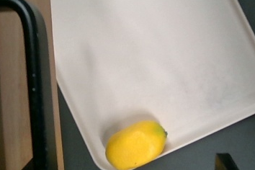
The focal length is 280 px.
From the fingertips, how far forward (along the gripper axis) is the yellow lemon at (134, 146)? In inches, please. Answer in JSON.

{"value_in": 7}

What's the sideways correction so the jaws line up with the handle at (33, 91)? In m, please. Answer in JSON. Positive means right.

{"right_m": -0.04}

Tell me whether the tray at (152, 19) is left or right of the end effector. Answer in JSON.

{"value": "right"}

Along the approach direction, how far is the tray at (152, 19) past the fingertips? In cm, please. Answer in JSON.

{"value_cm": 24}

